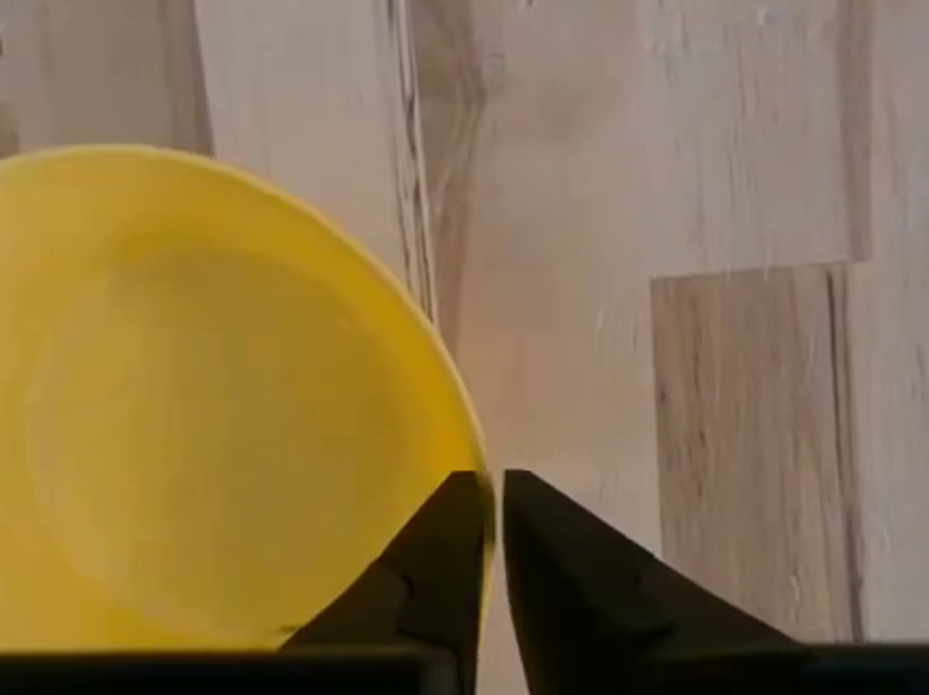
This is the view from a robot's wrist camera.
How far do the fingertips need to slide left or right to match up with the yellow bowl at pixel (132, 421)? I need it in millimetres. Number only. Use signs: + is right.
-75
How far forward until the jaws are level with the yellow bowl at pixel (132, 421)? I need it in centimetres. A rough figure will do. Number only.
5
